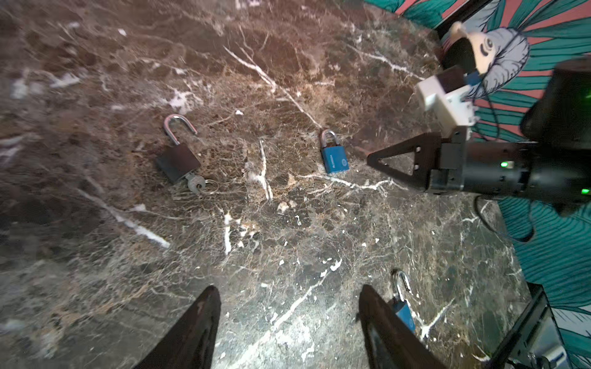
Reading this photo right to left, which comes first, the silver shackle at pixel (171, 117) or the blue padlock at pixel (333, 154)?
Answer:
The blue padlock.
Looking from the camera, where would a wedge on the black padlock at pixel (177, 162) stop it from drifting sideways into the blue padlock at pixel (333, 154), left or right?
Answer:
Right.
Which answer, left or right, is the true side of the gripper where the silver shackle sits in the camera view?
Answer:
Left.
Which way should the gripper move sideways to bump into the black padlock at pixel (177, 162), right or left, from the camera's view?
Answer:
Left.
